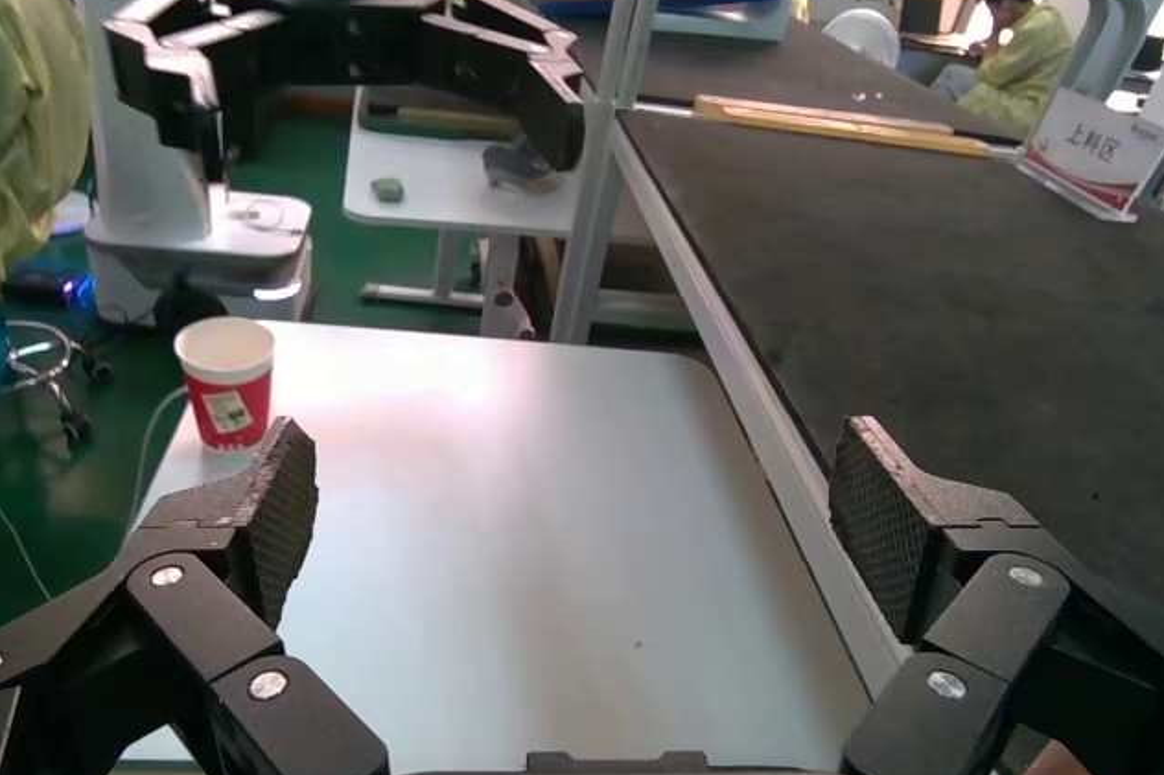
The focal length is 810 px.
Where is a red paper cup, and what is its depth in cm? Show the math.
Location: (223, 381)
Edge pixels: (223, 317), (223, 451)
Size in pixels = 451 − 317 = 134 px
Physical size ≈ 12.6 cm
Distance from the camera = focal length × physical size ÷ size in pixels = 810 × 12.6 ÷ 134 = 76.2 cm
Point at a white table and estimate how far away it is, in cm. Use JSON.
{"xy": [503, 551], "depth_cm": 68.5}
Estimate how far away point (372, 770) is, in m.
0.072
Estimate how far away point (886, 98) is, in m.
1.427
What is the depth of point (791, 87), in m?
1.430
